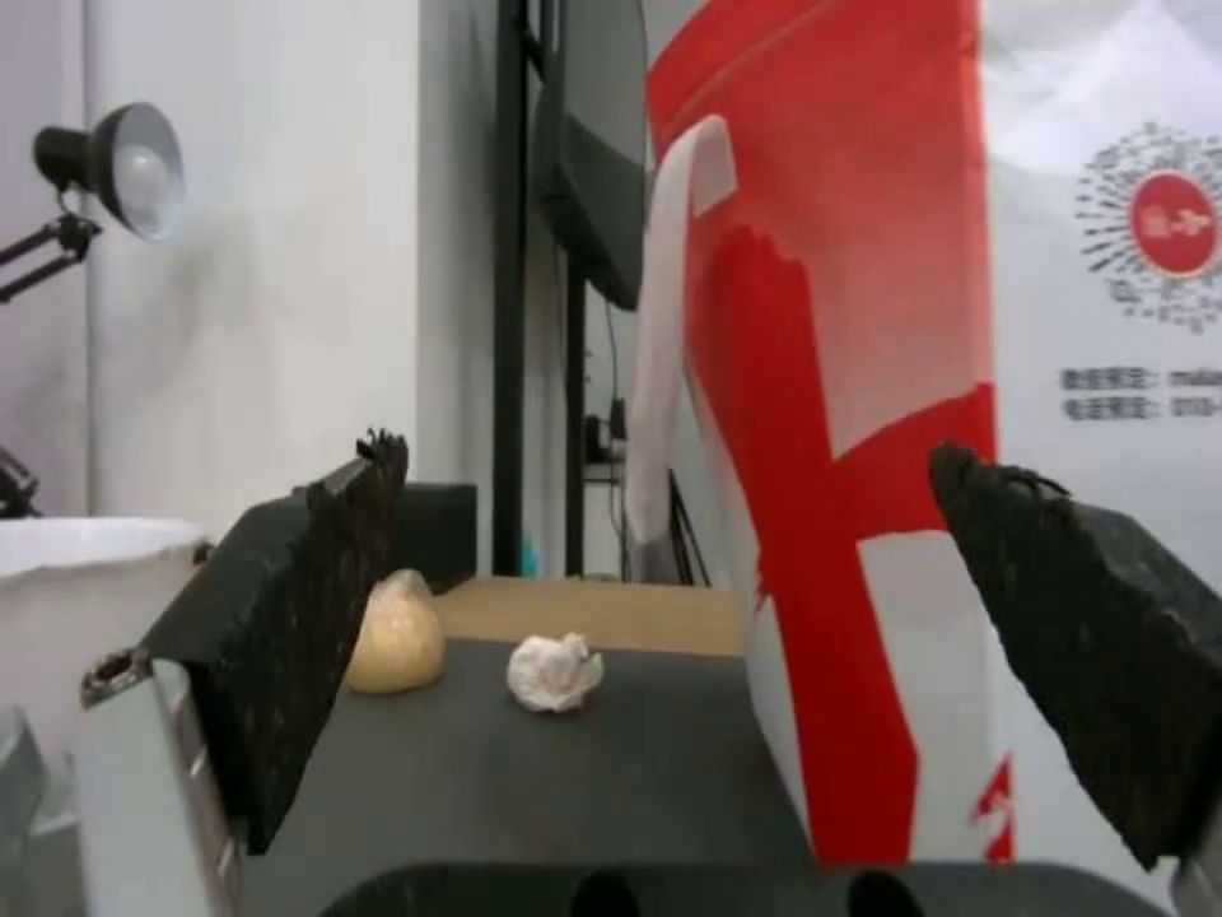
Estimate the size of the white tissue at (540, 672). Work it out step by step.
Real size ≈ 6.9 cm
Edge pixels: (507, 672), (602, 672)
Size in pixels = 602 - 507 = 95 px
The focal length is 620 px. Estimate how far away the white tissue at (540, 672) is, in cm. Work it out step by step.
Depth = focal length × real size / size in pixels = 620 × 6.9 / 95 = 45.0 cm
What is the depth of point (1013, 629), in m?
0.097
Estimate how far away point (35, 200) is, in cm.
91.3
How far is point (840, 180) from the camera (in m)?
0.193
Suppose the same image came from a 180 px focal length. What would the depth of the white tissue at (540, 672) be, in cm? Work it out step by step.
Depth = focal length × real size / size in pixels = 180 × 6.9 / 95 = 13.1 cm
